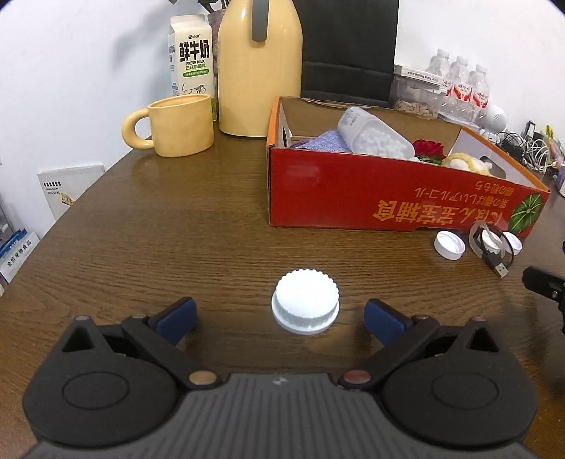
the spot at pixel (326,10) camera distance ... 14 inches
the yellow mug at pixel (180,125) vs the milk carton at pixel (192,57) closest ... The yellow mug
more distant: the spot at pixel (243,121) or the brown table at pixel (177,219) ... The spot at pixel (243,121)
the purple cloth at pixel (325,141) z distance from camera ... 10 inches
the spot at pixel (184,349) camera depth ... 5 inches
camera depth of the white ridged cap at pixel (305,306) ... 6 inches
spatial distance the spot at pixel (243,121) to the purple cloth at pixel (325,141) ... 7 inches
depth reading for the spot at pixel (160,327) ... 4 inches
